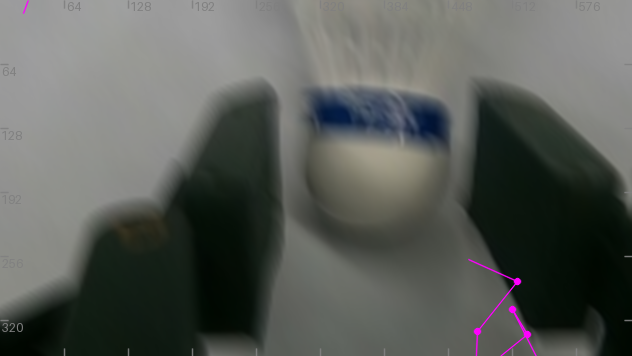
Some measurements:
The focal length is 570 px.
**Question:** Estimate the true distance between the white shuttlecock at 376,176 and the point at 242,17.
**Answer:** 0.06m.

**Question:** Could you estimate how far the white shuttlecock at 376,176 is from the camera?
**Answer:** 0.09m.

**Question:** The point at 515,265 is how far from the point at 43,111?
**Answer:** 0.10m.

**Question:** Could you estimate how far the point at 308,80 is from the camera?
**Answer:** 0.12m.

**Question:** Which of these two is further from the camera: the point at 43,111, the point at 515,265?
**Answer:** The point at 43,111.

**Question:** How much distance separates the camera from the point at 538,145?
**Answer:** 0.08m.

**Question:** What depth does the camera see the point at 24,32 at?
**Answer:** 0.13m.

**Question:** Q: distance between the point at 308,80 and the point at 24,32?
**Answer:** 0.07m.

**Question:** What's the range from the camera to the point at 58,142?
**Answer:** 0.12m.

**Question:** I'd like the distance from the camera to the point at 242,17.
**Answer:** 0.13m.

